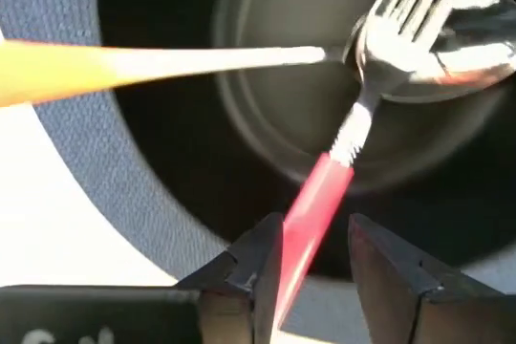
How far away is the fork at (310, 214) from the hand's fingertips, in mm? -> 12
